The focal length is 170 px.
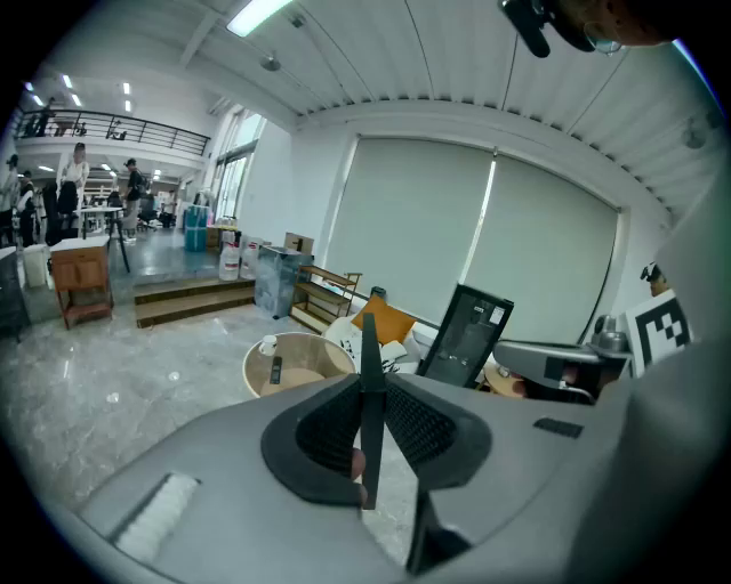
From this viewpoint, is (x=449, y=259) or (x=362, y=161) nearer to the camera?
(x=449, y=259)

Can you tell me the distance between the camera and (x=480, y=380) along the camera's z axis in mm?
1335

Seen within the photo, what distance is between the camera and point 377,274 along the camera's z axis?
207.8 cm

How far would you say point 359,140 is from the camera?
1.898 metres

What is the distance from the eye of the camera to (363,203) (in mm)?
2017

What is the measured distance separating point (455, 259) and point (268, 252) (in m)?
2.060

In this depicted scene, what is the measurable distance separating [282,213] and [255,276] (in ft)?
3.399

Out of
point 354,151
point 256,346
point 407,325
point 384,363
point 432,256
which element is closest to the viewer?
point 256,346

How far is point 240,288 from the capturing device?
6.975ft

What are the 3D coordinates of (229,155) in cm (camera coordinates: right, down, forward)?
(-392.3, -387.8, 334.7)

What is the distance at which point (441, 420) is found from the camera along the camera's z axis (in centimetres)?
6.3

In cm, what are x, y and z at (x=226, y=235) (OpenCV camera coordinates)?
(-220.0, -88.4, 220.6)

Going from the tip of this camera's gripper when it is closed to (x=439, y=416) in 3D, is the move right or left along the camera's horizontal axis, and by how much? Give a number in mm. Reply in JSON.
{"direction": "right", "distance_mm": 24}

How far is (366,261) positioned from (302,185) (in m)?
1.450

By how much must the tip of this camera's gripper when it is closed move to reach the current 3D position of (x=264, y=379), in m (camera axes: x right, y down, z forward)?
(-0.584, 0.439, 0.717)

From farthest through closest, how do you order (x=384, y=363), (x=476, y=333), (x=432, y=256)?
(x=432, y=256), (x=384, y=363), (x=476, y=333)

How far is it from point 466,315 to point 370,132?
242.3 centimetres

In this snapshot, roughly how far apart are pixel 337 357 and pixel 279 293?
46.31 inches

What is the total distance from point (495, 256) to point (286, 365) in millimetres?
2105

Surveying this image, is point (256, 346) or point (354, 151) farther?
point (354, 151)

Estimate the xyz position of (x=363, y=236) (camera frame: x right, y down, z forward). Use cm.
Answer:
(-4.3, -68.2, 207.8)

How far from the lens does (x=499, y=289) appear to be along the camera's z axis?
1.547m

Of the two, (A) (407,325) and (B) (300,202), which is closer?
(A) (407,325)

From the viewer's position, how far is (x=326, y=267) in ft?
7.781

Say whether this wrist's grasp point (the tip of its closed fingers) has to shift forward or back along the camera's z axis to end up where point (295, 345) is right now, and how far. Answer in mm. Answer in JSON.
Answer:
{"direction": "forward", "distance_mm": 971}

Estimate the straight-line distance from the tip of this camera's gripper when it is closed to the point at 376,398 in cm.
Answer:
1.8

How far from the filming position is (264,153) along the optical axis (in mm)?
2400
